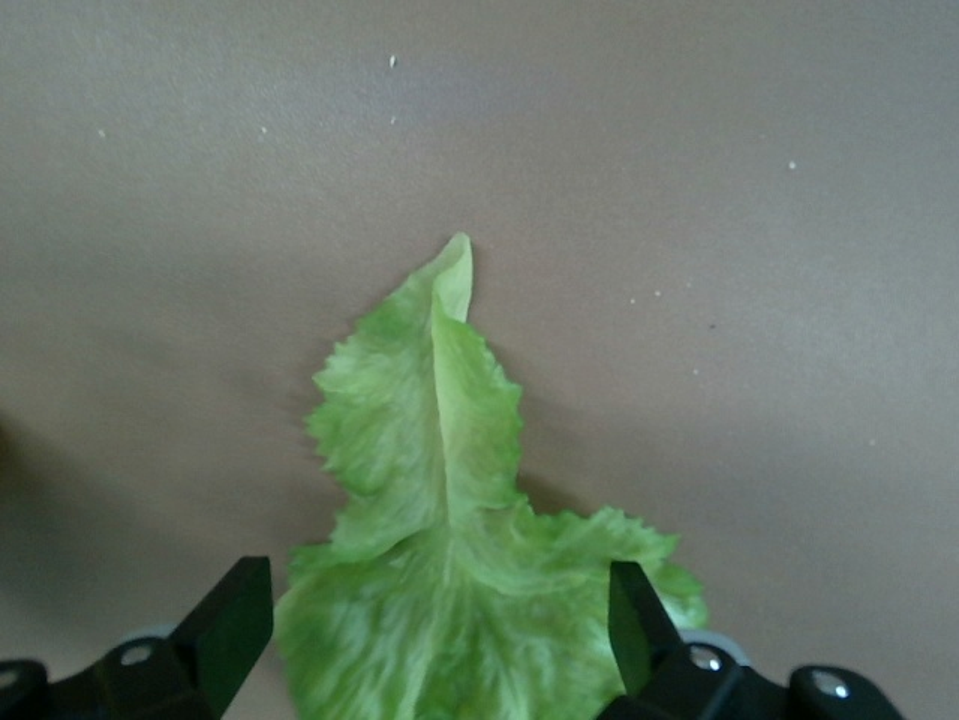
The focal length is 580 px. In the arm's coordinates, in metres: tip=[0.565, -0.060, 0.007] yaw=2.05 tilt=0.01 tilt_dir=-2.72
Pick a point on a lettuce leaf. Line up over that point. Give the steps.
Lettuce leaf: at (436, 497)
Where the gripper would land: (445, 573)
Gap right in the picture ≈ -0.002 m
Gap up in the picture ≈ 0.022 m
Picture right, in the arm's axes = (cos(yaw), sin(yaw)) = (cos(2.05), sin(2.05)) = (-0.461, 0.887)
Picture up, in the arm's axes = (-sin(yaw), cos(yaw)) = (-0.887, -0.461)
Move = gap right * picture right + gap up * picture up = -0.002 * (-0.461, 0.887) + 0.022 * (-0.887, -0.461) = (-0.019, -0.012) m
Goal = tip + move = (0.565, -0.060) + (-0.019, -0.012) = (0.546, -0.072) m
Length of the move = sqrt((-0.019)^2 + (-0.012)^2) = 0.022 m
Lined up before moving (within 0.02 m)? 0.022 >= 0.02, so no
